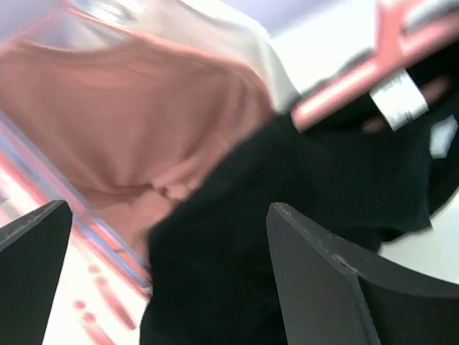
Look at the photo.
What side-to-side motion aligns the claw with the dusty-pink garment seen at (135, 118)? 2.3 in left, approximately.
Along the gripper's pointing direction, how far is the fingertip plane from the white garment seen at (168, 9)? Approx. 13.0 in.
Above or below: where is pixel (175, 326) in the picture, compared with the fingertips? In the picture, pixel (175, 326) is below the fingertips.
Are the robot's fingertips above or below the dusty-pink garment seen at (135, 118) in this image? The robot's fingertips appear below the dusty-pink garment seen at (135, 118) in the image.
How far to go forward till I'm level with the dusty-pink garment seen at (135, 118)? I'd say 12.1 in.
